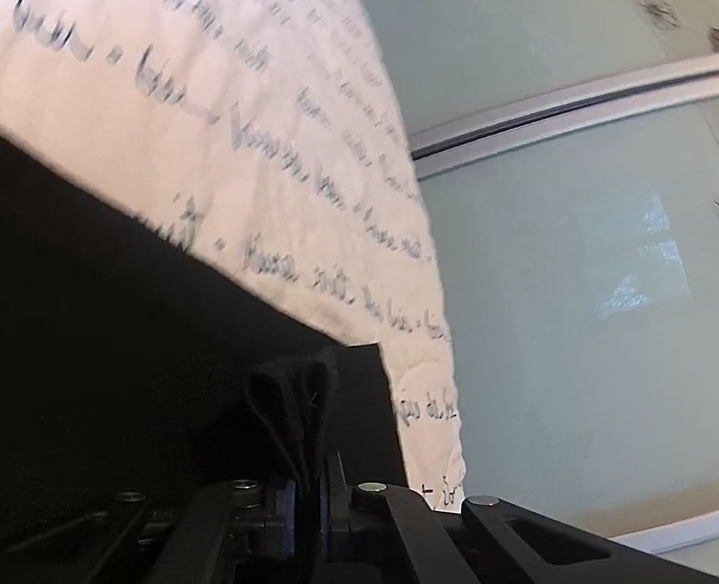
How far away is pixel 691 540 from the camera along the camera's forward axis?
548mm

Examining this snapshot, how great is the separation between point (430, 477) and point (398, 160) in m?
0.273

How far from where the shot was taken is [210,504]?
0.090 m

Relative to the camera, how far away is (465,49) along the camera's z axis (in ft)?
2.984

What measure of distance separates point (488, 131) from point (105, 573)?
876 mm

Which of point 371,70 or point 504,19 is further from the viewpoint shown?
point 504,19

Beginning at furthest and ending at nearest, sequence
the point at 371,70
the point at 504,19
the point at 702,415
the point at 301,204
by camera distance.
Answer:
the point at 504,19, the point at 702,415, the point at 371,70, the point at 301,204

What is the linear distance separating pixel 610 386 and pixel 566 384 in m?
0.067

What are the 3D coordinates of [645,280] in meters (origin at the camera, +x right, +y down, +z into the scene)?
(0.432, -0.028, 0.690)

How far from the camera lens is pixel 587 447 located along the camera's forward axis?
0.663 metres

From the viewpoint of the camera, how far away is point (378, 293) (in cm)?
31.3

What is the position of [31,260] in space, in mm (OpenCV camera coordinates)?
(-75, -9, 101)

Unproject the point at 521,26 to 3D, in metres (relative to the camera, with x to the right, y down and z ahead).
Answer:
(0.322, -0.525, 0.876)

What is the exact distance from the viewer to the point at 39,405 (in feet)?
0.310

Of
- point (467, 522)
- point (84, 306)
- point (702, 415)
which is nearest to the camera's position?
point (467, 522)

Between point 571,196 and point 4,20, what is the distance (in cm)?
79.2

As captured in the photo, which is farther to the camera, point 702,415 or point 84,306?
point 702,415

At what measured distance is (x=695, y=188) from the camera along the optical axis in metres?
0.688

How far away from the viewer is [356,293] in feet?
0.917

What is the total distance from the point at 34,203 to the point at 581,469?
0.734m

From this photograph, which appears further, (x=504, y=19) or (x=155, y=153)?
(x=504, y=19)

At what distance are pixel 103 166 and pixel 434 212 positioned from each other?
747mm

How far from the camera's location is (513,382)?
2.385ft
